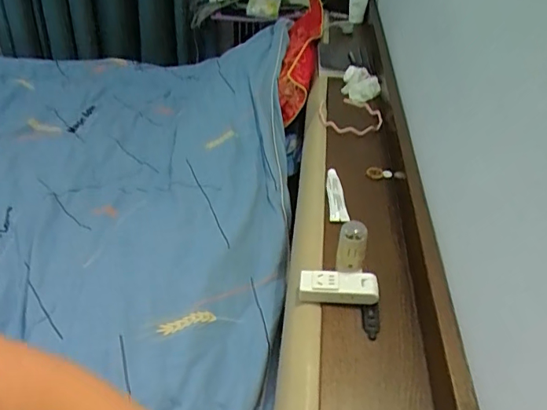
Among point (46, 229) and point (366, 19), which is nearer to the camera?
point (46, 229)

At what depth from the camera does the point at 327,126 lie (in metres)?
0.97

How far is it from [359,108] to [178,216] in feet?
1.46

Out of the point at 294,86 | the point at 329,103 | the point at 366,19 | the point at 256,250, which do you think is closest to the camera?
the point at 256,250

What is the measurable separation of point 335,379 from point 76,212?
31.66 inches

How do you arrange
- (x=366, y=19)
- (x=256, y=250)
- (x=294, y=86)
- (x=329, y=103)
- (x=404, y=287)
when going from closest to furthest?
1. (x=404, y=287)
2. (x=256, y=250)
3. (x=329, y=103)
4. (x=294, y=86)
5. (x=366, y=19)

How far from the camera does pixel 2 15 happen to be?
2000mm

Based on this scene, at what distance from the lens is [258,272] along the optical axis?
2.932ft

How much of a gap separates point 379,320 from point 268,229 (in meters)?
0.41

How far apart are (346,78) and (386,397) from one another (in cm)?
77.3

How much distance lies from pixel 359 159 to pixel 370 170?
5.0 centimetres

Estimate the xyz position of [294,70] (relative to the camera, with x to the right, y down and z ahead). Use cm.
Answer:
(5.3, -34.0, 124.5)

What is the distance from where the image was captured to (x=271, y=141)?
1233 millimetres

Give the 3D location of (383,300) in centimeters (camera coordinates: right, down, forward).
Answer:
(13.3, 11.6, 59.8)

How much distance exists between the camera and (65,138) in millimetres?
1405

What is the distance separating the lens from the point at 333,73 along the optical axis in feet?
3.96

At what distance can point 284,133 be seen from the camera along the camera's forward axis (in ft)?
4.15

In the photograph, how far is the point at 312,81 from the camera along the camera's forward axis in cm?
120.7

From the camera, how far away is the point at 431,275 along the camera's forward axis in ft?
1.83

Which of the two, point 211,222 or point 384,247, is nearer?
point 384,247

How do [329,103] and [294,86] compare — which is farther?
[294,86]

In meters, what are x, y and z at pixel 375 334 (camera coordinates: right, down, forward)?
(0.116, 0.149, 0.563)

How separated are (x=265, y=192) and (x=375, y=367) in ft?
1.91
